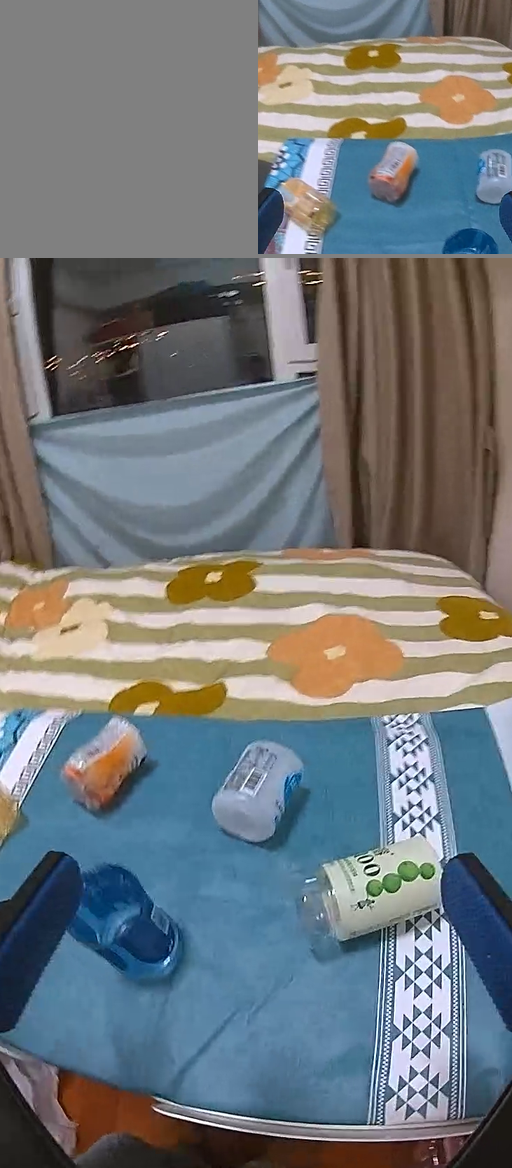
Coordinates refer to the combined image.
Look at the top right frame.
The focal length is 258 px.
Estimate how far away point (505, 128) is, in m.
0.779
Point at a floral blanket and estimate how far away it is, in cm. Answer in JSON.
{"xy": [353, 83], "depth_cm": 102.4}
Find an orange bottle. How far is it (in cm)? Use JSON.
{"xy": [393, 177], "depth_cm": 37.6}
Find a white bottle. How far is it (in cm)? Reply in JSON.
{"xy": [495, 181], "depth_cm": 35.7}
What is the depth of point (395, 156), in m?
0.407
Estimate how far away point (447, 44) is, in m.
1.259
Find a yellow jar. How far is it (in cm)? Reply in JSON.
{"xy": [310, 206], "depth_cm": 33.4}
